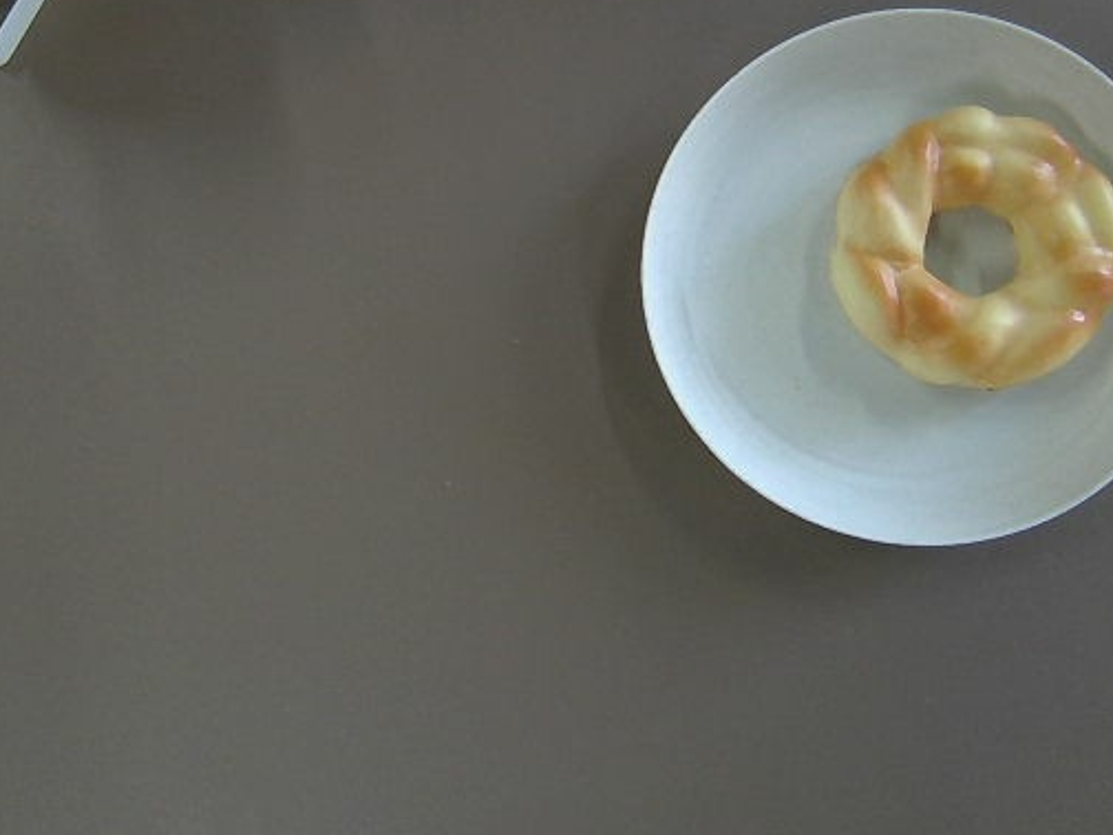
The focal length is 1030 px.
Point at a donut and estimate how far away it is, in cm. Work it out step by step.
Position in the image: (1010, 166)
Endpoints: (880, 152), (1078, 351)
Span in pixels = √((1078 - 880)² + (351 - 152)²) = 281 px
Real span ≈ 10.0 cm
Depth = focal length × real span / span in pixels = 1030 × 10.0 / 281 = 36.7 cm
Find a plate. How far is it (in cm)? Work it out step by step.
Position in the image: (873, 453)
Endpoints: (916, 9), (916, 544)
Span in pixels = 544 - 9 = 535 px
Real span ≈ 20.3 cm
Depth = focal length × real span / span in pixels = 1030 × 20.3 / 535 = 39.1 cm
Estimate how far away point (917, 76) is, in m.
0.404
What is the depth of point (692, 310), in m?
0.410
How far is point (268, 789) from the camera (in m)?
0.409
